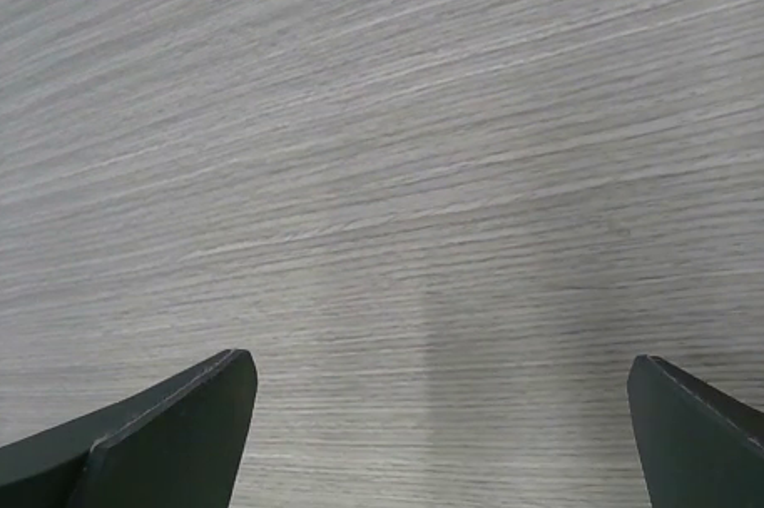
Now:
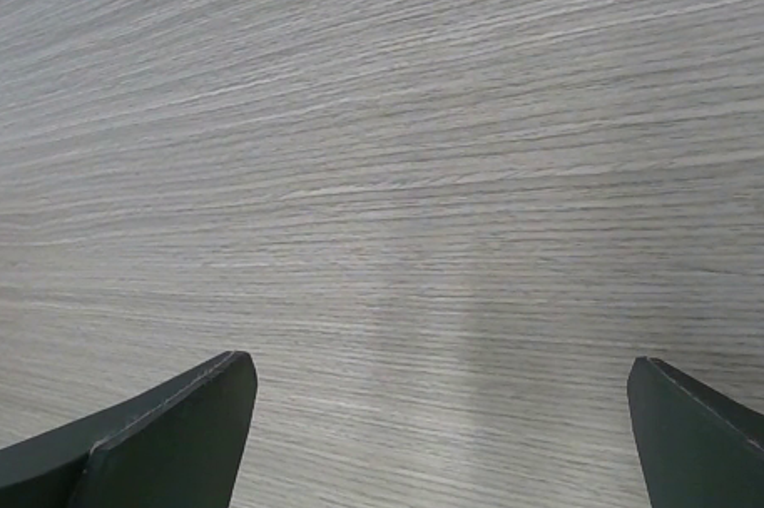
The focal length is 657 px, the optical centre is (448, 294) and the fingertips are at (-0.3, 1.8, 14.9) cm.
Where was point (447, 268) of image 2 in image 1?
[388, 296]
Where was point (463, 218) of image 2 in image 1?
[403, 247]
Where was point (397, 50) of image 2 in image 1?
[334, 94]
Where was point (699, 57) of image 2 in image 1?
[595, 87]
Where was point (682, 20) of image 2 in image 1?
[579, 55]
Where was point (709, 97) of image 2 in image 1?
[610, 123]
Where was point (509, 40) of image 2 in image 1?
[432, 80]
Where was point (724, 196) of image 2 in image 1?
[634, 213]
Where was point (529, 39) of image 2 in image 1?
[450, 78]
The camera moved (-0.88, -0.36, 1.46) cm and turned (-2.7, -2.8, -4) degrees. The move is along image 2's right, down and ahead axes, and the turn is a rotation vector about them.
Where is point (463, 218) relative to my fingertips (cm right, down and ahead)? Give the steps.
Same point in image 1: (403, 247)
Lens distortion: small
Corrected for the turn = (403, 247) rotated by (2.7, 2.8, 4) degrees = (439, 214)
Disparity in x = 439 - 463 = -24 px
Pixels from centre = 439 - 448 = -9 px
Depth = (focal length · move right - pixels from centre · move ahead) / disparity = (657 · (-0.88) - (-9) · 1.46) / (-24) = (-578.16 - (-13.14)) / (-24) = -565.02 / (-24) = 23.5 cm
Right of the camera = (x - centre x) · depth / focal length = (463 - 448) · 23.5 / 657 = 0.5 cm
Down from the camera = (y - centre y) · depth / focal length = (218 - 294) · 23.5 / 657 = -2.7 cm
Offset = (right, down, depth) - fingertips = (0.5, -2.7, 23.5) - (-0.3, 1.8, 14.9) = (0.8, -4.5, 8.6) cm
Between the fingers? no
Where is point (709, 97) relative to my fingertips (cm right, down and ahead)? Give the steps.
Same point in image 1: (610, 123)
Lens distortion: small
Corrected for the turn = (610, 123) rotated by (2.7, 2.8, 4) degrees = (660, 100)
Disparity in x = 660 - 709 = -49 px
Pixels from centre = 660 - 448 = 212 px
Depth = (focal length · move right - pixels from centre · move ahead) / disparity = (657 · (-0.88) - 212 · 1.46) / (-49) = (-578.16 - 309.52) / (-49) = -887.68 / (-49) = 18.1 cm
Right of the camera = (x - centre x) · depth / focal length = (709 - 448) · 18.1 / 657 = 7.2 cm
Down from the camera = (y - centre y) · depth / focal length = (97 - 294) · 18.1 / 657 = -5.4 cm
Offset = (right, down, depth) - fingertips = (7.2, -5.4, 18.1) - (-0.3, 1.8, 14.9) = (7.5, -7.2, 3.2) cm
Between the fingers? no
